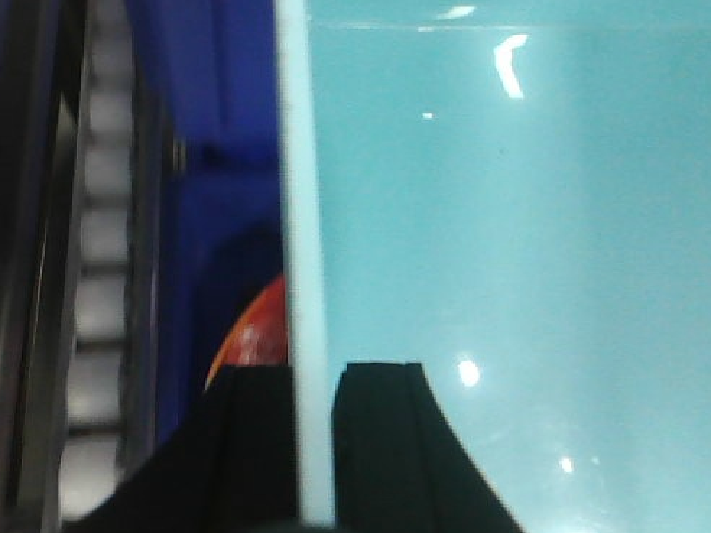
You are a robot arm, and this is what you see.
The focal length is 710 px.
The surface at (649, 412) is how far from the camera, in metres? The depth is 0.210 metres.
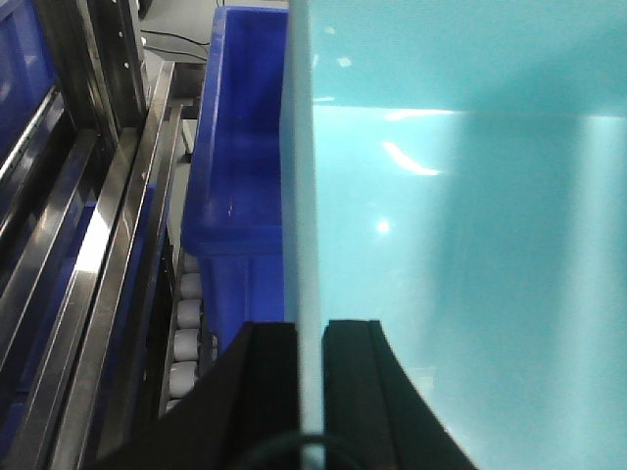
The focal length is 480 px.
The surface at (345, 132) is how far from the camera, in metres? The depth is 0.266 metres.
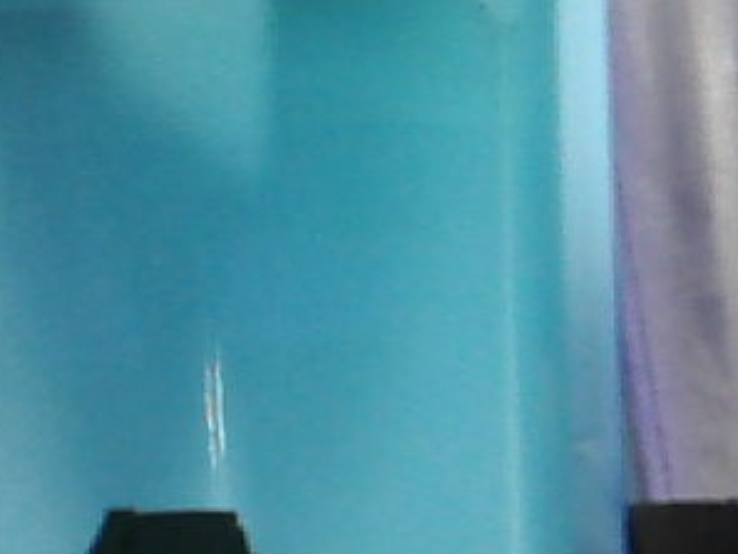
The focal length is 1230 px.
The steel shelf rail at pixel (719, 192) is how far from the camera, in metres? The depth is 0.209 metres.
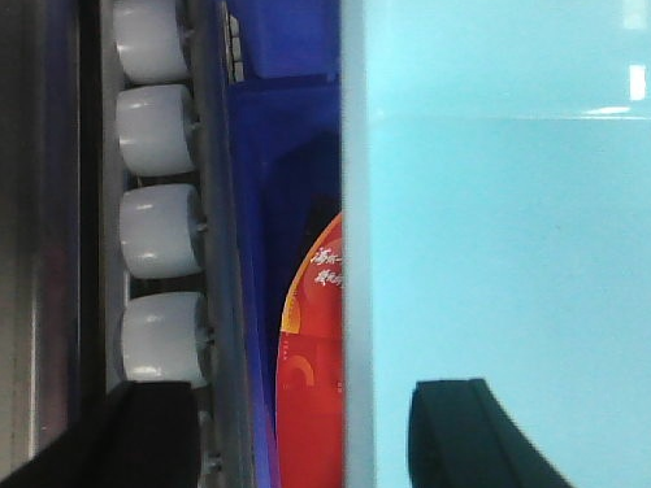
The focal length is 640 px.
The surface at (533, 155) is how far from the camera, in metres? The depth is 0.235 metres.
